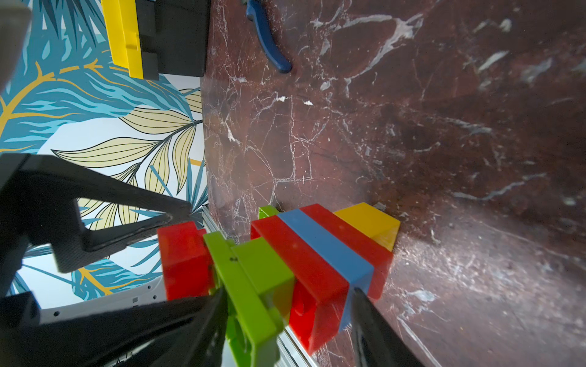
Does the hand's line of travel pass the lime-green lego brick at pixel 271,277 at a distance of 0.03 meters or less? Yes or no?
yes
